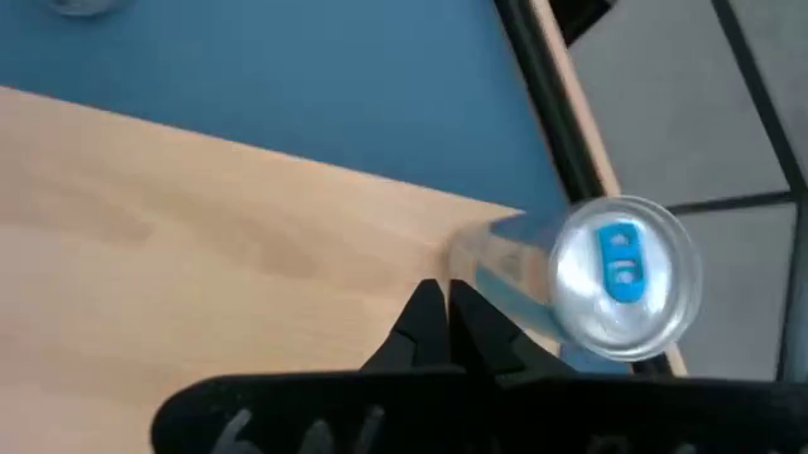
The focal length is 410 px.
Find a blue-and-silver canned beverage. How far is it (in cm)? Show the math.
Pixel: (587, 273)
Edge pixels: (564, 216), (592, 350)
Apparent span = sqrt((592 - 564)**2 + (350 - 216)**2) = 137 px
Physical span ~ 4.2 cm
Depth = focal length * physical span / apparent span = 410 * 4.2 / 137 = 12.6 cm
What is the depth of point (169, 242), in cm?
23.0
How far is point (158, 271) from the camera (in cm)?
22.8
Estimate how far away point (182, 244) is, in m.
0.23
